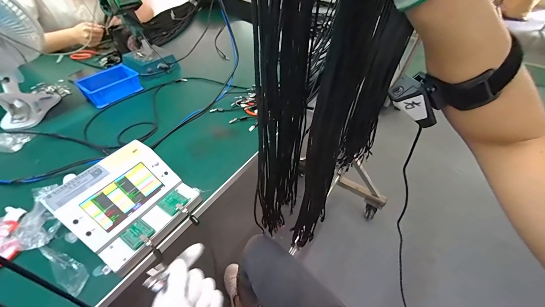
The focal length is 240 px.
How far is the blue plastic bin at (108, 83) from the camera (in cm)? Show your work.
Edges: (84, 95), (138, 73)
Actual size ≈ 17.4 cm
Size in pixels = sqrt((138 - 84)^2 + (95 - 73)^2) = 58 px
Depth = focal length * actual size / size in pixels = 240 * 17.4 / 58 = 72.0 cm
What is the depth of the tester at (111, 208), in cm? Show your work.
Edges: (161, 158), (80, 240)
Actual size ≈ 20.2 cm
Size in pixels = sqrt((161 - 80)^2 + (240 - 158)^2) = 115 px
Depth = focal length * actual size / size in pixels = 240 * 20.2 / 115 = 42.2 cm
